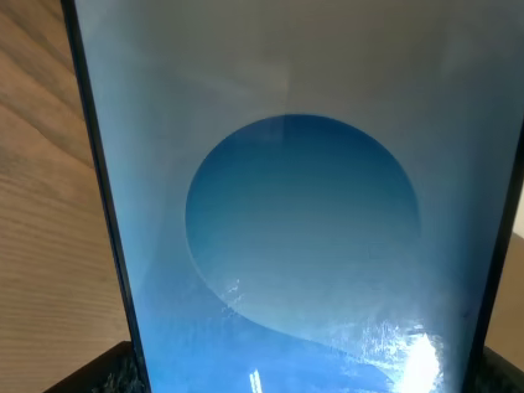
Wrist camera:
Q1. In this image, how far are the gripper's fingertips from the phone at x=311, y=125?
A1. 57 mm.

